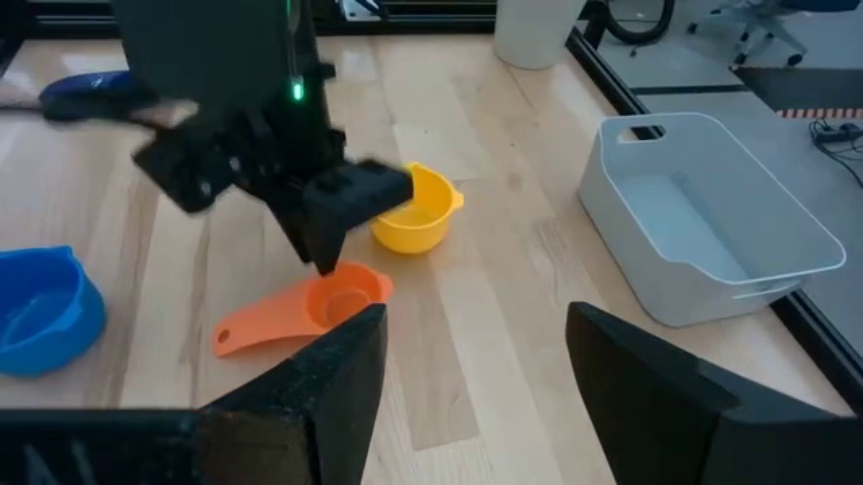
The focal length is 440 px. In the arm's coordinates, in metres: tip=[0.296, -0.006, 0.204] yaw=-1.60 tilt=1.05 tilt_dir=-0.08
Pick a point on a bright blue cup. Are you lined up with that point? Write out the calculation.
Bright blue cup: at (49, 274)
Where the gripper would land, going straight down: below the image
Offset right in the image ≈ -0.277 m
Offset up in the image ≈ 0.129 m
Image right, in the arm's axes = (cos(yaw), sin(yaw)) = (cos(-1.60), sin(-1.60)) = (-0.029, -1.000)
Image up, in the arm's axes = (-sin(yaw), cos(yaw)) = (1.000, -0.029)
Move = offset right · image right + offset up · image up = -0.277 · (-0.029, -1.000) + 0.129 · (1.000, -0.029) = (0.137, 0.273) m
New position = tip + move = (0.296, -0.006) + (0.137, 0.273) = (0.433, 0.267) m
Distance to move = √(0.137² + 0.273²) = 0.305 m
Lined up (within 0.02 m)? 0.305 ≥ 0.02, so no
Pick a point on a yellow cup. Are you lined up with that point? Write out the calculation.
Yellow cup: at (409, 229)
Where the gripper would land, going straight down: below the image
Offset right in the image ≈ -0.018 m
Offset up in the image ≈ 0.182 m
Image right, in the arm's axes = (cos(yaw), sin(yaw)) = (cos(-1.60), sin(-1.60)) = (-0.029, -1.000)
Image up, in the arm's axes = (-sin(yaw), cos(yaw)) = (1.000, -0.029)
Move = offset right · image right + offset up · image up = -0.018 · (-0.029, -1.000) + 0.182 · (1.000, -0.029) = (0.183, 0.013) m
New position = tip + move = (0.296, -0.006) + (0.183, 0.013) = (0.479, 0.007) m
Distance to move = √(0.183² + 0.013²) = 0.183 m
Lined up (within 0.02 m)? 0.183 ≥ 0.02, so no
